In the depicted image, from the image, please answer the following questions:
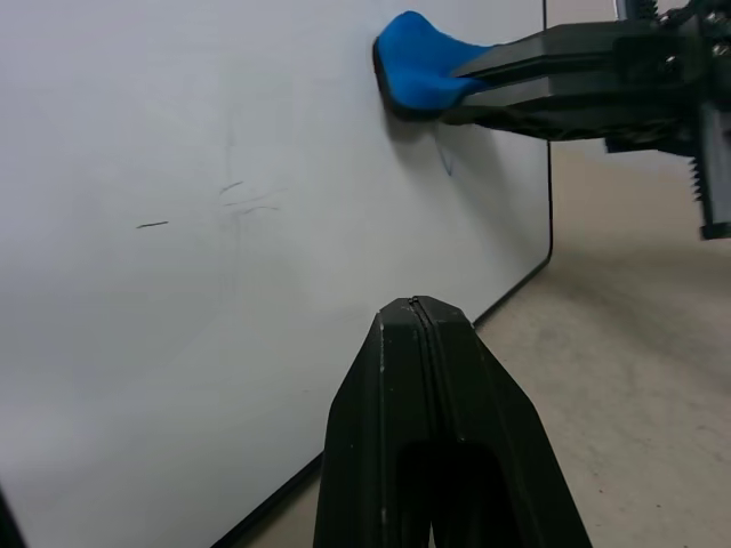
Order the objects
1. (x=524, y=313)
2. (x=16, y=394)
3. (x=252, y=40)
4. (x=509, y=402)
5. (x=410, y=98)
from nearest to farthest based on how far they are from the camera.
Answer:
(x=509, y=402)
(x=16, y=394)
(x=252, y=40)
(x=410, y=98)
(x=524, y=313)

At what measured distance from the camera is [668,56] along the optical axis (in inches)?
5.74

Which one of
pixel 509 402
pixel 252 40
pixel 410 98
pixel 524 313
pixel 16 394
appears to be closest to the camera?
pixel 509 402

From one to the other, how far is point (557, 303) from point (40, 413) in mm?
231

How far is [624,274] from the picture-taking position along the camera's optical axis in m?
0.269

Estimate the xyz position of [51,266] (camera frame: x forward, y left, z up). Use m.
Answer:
(0.093, 0.065, 0.002)

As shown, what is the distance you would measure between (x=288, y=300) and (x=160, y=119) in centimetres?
6.0

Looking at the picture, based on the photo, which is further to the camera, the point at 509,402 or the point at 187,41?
the point at 187,41

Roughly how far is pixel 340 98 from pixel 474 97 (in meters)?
0.047

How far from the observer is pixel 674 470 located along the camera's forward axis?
162mm

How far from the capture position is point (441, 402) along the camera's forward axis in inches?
2.47

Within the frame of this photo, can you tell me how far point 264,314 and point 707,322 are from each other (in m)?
0.231

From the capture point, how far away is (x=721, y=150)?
0.147 metres

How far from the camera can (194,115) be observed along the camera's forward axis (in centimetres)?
11.2

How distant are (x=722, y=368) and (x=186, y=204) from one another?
23.4cm

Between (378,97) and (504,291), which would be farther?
(504,291)

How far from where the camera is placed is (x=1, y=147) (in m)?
0.085

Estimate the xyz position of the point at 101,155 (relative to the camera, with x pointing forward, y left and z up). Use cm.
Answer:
(9.7, 5.8, 2.6)

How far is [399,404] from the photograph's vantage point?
0.063 m

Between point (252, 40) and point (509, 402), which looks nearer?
point (509, 402)

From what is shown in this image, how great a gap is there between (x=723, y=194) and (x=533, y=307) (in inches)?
4.17

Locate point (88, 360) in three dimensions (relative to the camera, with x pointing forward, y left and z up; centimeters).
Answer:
(9.9, 6.2, -1.9)

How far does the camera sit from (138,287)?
4.16 inches
